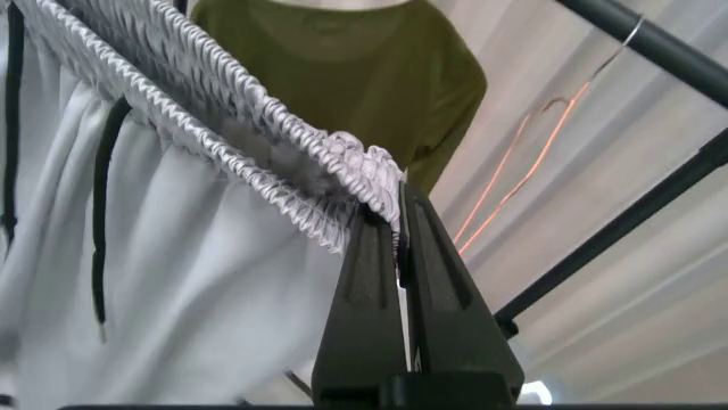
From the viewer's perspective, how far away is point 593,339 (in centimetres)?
118.3

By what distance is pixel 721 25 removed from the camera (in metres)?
0.738

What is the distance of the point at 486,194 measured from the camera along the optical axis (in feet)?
3.766

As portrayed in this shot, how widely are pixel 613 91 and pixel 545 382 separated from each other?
1033 mm

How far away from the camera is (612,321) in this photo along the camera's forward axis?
1.126 metres

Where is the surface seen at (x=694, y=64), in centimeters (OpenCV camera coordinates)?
(35.8, -15.0, 38.9)

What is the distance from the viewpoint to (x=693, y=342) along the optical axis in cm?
102.3

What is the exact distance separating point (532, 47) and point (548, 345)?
0.984 metres

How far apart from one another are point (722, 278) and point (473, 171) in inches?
26.92

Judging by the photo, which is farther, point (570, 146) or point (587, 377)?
point (587, 377)

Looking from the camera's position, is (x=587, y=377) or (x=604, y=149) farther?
(x=587, y=377)

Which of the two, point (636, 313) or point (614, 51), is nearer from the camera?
point (614, 51)

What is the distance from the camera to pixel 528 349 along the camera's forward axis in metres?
1.334

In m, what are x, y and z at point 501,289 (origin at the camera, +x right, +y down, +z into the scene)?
(0.493, 0.295, 1.284)

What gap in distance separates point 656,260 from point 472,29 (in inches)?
31.96

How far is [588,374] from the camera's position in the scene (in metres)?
1.236

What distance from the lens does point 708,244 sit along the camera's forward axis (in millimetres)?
925

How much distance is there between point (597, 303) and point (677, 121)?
1.885 feet

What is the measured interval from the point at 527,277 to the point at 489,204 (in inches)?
11.26

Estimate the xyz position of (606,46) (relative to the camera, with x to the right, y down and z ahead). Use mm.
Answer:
(569, -365, 838)

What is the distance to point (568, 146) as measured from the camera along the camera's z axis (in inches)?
38.60
